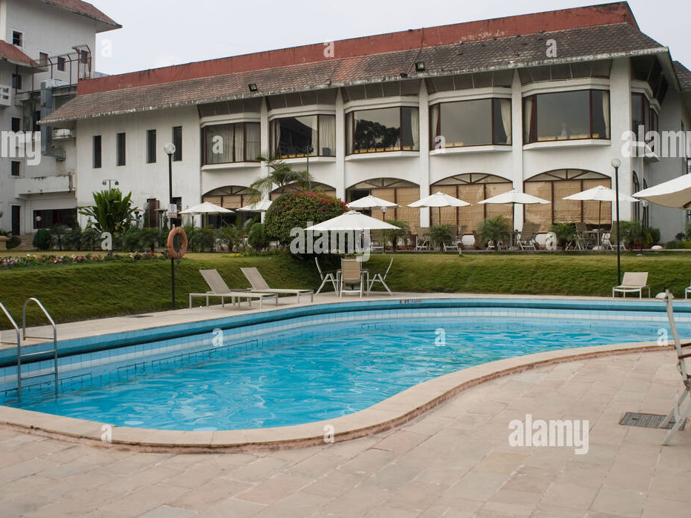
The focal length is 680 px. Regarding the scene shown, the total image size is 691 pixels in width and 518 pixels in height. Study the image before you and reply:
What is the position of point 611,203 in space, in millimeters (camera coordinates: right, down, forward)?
(8932, -1862, 23081)

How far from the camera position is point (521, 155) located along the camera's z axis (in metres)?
24.7

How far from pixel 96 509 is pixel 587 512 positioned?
8.07 ft

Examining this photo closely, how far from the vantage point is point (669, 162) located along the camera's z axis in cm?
2671

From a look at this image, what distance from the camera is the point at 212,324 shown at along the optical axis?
11.4 m

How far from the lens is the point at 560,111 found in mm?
24103

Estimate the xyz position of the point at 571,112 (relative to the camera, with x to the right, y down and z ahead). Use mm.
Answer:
(7855, -5103, 23953)

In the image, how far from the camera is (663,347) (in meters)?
8.45

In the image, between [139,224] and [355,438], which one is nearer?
[355,438]

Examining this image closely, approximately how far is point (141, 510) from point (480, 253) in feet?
61.6

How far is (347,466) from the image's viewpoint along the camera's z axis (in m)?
4.10

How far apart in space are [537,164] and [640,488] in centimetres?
2194

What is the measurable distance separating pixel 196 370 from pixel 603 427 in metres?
6.13

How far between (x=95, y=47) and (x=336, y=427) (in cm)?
4509

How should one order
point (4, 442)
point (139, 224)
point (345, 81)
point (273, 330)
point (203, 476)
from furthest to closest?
1. point (139, 224)
2. point (345, 81)
3. point (273, 330)
4. point (4, 442)
5. point (203, 476)

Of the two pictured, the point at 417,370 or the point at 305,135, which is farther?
the point at 305,135

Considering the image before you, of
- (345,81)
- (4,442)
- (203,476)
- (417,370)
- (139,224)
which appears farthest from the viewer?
(139,224)

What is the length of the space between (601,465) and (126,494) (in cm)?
279

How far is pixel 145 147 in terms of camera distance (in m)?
31.9

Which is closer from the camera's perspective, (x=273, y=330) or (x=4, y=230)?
(x=273, y=330)

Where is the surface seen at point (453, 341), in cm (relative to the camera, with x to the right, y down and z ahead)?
(192, 147, 1212)

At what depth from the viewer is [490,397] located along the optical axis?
604 centimetres

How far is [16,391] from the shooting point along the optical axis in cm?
788
